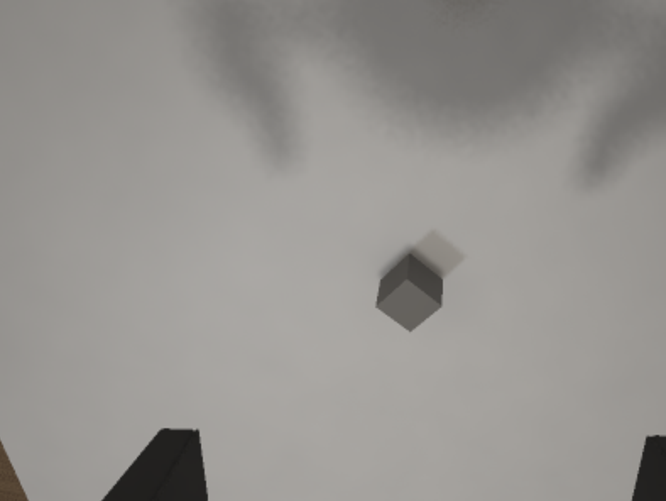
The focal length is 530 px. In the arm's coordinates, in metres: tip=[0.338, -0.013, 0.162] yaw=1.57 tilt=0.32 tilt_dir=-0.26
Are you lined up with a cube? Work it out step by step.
Cube: pixel (409, 293)
Going straight down, the gripper lands at: (431, 220)
Error right in the picture ≈ -0.008 m
Error up in the picture ≈ -0.025 m
Picture right, in the arm's axes = (cos(yaw), sin(yaw)) = (cos(1.57), sin(1.57)) = (0.001, 1.000)
Picture up, in the arm's axes = (-sin(yaw), cos(yaw)) = (-1.000, 0.001)
Move = error right × picture right + error up × picture up = -0.008 × (0.001, 1.000) + (-0.025) × (-1.000, 0.001) = (0.025, -0.008) m
New position = tip + move = (0.338, -0.013) + (0.025, -0.008) = (0.363, -0.021) m
Distance to move = √(0.025² + (-0.008)²) = 0.026 m
Lined up (within 0.02 m)? 0.026 ≥ 0.02, so no
